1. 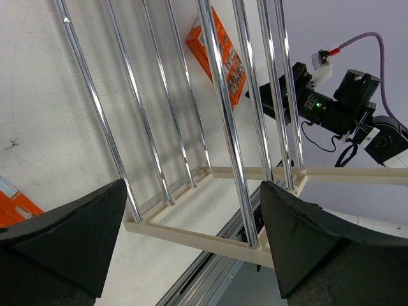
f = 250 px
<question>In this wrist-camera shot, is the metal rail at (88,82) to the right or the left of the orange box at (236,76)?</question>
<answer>Left.</answer>
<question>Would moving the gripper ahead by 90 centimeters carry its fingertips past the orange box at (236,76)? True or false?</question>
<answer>True.</answer>
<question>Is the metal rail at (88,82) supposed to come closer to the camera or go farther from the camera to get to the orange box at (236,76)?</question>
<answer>Farther.</answer>
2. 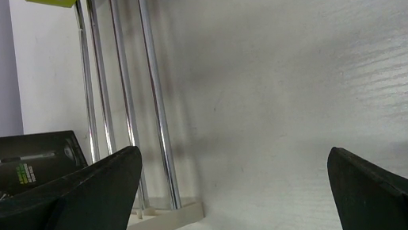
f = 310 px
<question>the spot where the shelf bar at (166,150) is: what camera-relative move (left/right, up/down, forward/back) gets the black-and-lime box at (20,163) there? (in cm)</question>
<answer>Right 24.0 centimeters, up 3.9 centimeters and back 14.6 centimeters.</answer>
